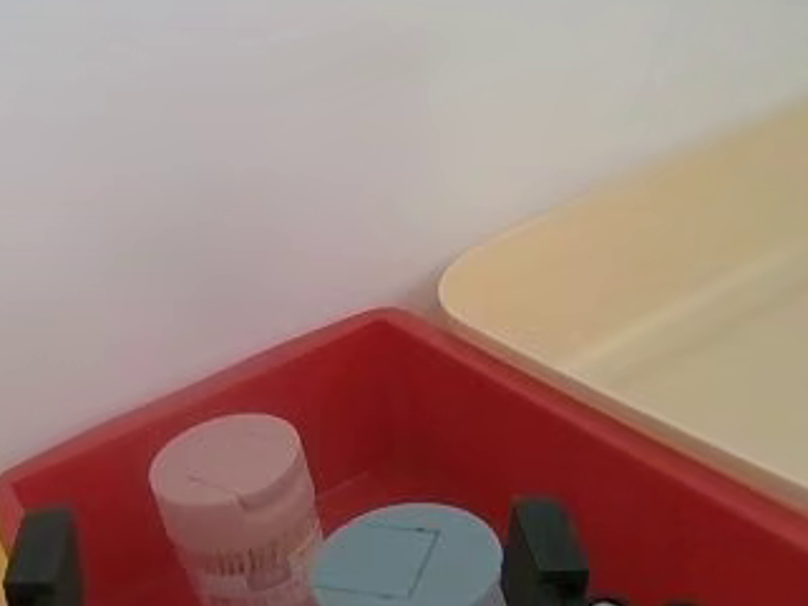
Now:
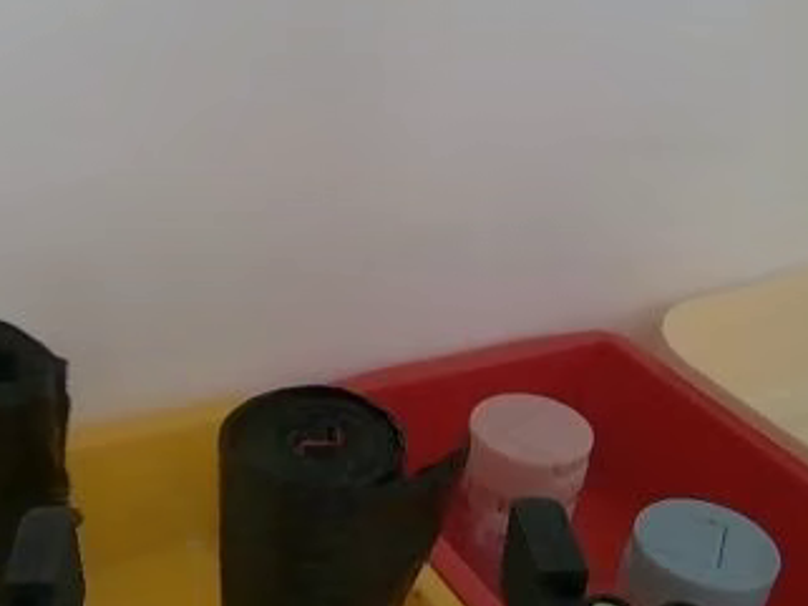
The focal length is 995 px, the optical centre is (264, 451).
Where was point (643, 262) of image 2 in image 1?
[392, 221]
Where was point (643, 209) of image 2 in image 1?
[362, 159]
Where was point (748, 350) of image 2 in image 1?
[584, 290]
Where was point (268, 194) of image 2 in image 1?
out of view
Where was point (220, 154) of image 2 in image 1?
out of view
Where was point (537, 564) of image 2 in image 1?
on the gripper
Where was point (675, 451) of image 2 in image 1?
[477, 435]
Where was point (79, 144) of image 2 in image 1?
out of view
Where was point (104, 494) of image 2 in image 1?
out of view
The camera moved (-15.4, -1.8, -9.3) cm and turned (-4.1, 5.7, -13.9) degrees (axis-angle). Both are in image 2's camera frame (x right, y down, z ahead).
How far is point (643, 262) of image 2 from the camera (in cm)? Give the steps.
Match in image 1: (392, 221)
Lens distortion: small
With the camera's turn undone = (392, 221) rotated by (4.1, -5.7, 13.9) degrees = (355, 174)
Shift in x = 355 - 643 = -288 px
Pixels from centre = 355 - 264 = 91 px
Depth = (focal length * move right - pixels from centre * move ahead) / shift = (995 * (-15.4) - 91 * (-9.3)) / (-288) = (-15323 - (-846.3)) / (-288) = -14476.7 / (-288) = 50.3 cm
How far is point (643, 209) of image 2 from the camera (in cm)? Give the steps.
Match in image 1: (362, 159)
Lens distortion: small
With the camera's turn undone = (362, 159) rotated by (4.1, -5.7, 13.9) degrees = (342, 104)
Shift in x = 342 - 643 = -301 px
Pixels from centre = 342 - 264 = 78 px
Depth = (focal length * move right - pixels from centre * move ahead) / shift = (995 * (-15.4) - 78 * (-9.3)) / (-301) = (-15323 - (-725.4)) / (-301) = -14597.6 / (-301) = 48.5 cm
